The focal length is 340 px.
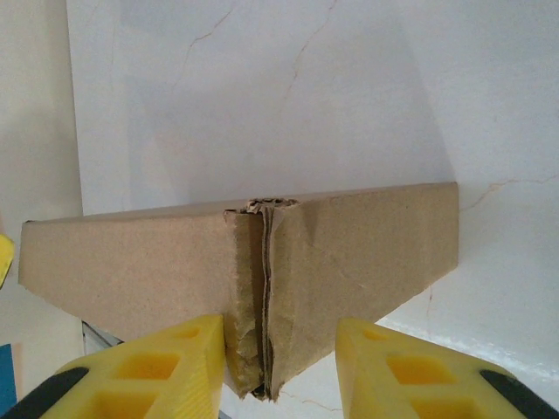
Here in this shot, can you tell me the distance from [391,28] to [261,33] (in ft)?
0.400

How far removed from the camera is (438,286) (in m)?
0.210

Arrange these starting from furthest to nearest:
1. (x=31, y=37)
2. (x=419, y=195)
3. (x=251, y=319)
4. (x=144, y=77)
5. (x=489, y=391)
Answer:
1. (x=31, y=37)
2. (x=144, y=77)
3. (x=419, y=195)
4. (x=251, y=319)
5. (x=489, y=391)

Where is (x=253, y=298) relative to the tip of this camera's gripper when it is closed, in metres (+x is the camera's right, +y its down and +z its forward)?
(-0.008, -0.010, -0.005)

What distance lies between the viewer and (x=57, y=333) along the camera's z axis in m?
0.697

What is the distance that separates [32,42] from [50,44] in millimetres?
28

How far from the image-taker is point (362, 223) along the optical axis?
4.75 inches

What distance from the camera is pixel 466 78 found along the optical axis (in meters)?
0.188

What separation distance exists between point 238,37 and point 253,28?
22mm

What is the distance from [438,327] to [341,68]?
0.605 feet

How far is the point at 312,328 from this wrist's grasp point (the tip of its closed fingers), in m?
0.011

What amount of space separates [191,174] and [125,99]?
0.199 meters

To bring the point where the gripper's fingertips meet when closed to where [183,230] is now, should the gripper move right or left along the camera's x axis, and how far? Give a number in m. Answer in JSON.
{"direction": "left", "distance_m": 0.031}

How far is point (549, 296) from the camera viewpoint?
17.1cm

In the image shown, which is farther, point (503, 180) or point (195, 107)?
point (195, 107)

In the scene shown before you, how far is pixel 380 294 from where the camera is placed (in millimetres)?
133

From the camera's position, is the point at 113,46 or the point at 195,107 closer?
the point at 195,107

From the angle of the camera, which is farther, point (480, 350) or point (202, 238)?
point (480, 350)

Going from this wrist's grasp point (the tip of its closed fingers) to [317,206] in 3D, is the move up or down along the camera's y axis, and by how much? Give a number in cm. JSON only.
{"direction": "up", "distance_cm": 3.5}

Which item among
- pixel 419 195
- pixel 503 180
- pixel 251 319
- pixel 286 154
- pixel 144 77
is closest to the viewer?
pixel 251 319

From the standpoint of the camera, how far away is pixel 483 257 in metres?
0.191

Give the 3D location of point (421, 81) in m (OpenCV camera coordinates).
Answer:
(0.087, -0.077, 0.205)

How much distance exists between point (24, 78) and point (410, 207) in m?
0.756

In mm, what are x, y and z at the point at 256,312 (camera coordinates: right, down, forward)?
(-6, 27, 89)

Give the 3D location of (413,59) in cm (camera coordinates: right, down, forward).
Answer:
(8.3, -9.1, 20.7)

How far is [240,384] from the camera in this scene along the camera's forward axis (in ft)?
0.288

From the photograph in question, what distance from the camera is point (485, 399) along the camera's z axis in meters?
0.055
